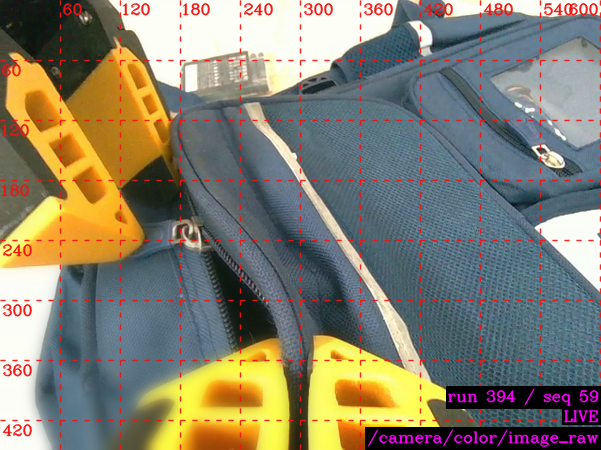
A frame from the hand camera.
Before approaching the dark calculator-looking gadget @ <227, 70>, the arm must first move 2.9 inches left and 1.7 inches up.
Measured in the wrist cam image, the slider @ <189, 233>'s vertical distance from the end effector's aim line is 0.4 inches up.
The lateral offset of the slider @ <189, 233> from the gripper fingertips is 1.5 inches left.
